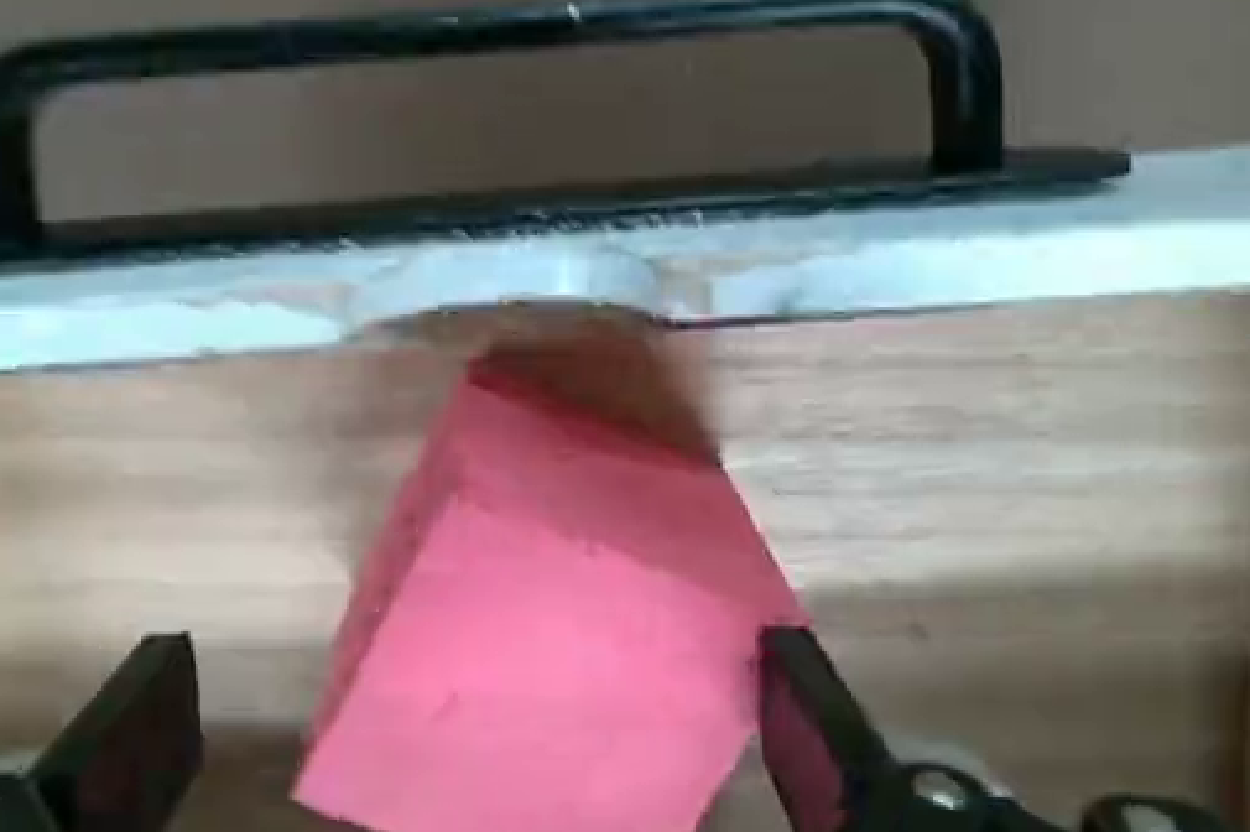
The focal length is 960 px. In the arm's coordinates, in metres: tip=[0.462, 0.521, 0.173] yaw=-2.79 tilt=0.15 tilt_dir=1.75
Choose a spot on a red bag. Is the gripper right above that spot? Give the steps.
Red bag: pixel (553, 645)
Going straight down, the gripper lands at: (487, 634)
Error right in the image ≈ 0.011 m
Error up in the image ≈ 0.010 m
Image right, in the arm's axes = (cos(yaw), sin(yaw)) = (cos(-2.79), sin(-2.79)) = (-0.939, -0.344)
Image up, in the arm's axes = (-sin(yaw), cos(yaw)) = (0.344, -0.939)
Move = error right * image right + error up * image up = 0.011 * (-0.939, -0.344) + 0.010 * (0.344, -0.939) = (-0.007, -0.013) m
Goal = tip + move = (0.462, 0.521) + (-0.007, -0.013) = (0.455, 0.508) m
Distance to move = sqrt((-0.007)^2 + (-0.013)^2) = 0.015 m
Lined up (within 0.02 m)? 0.015 < 0.02, so yes
